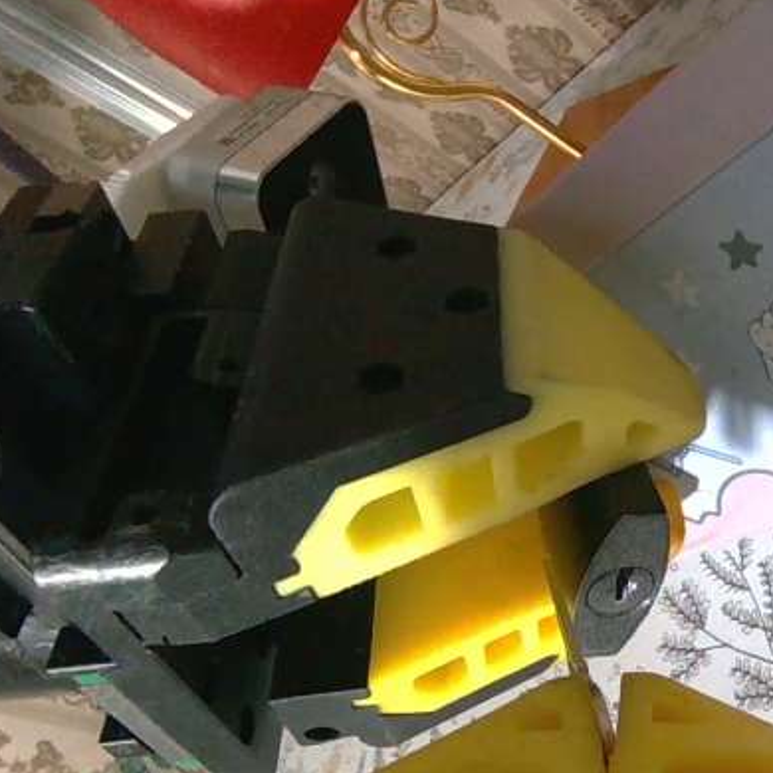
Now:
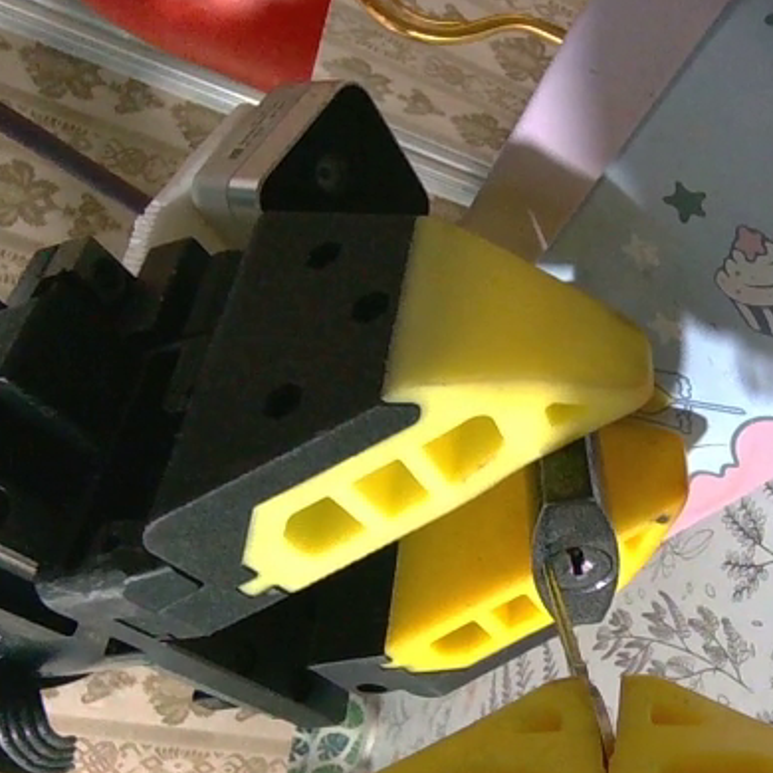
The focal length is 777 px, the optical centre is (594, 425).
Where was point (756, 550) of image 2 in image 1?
[697, 634]
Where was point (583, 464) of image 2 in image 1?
moved
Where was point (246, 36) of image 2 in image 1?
[248, 39]
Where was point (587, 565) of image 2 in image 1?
moved
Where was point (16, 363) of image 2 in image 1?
[45, 296]
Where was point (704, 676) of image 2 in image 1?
hidden
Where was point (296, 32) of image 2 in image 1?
[302, 47]
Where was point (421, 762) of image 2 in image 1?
on the gripper
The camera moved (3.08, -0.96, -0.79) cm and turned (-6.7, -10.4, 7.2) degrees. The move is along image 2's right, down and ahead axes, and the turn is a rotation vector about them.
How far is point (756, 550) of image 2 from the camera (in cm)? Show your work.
Same point in image 1: (697, 634)
Lens distortion: small
Corrected for the turn = (697, 634) rotated by (6.7, 10.4, -7.2) degrees = (862, 522)
Parallax in x = 862 − 756 = 106 px
Pixels from centre = 862 − 594 = 268 px
Depth = (focal length × move right − pixels from centre × move ahead) ÷ parallax = (777 × 3.08 − 268 × (-0.79)) ÷ 106 = (2393.16 − (-211.72)) ÷ 106 = 2604.88 ÷ 106 = 24.6 cm
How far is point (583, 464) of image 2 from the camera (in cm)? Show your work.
Same point in image 1: it moved, so can't triangulate
Estimated depth ≈ 11.4 cm
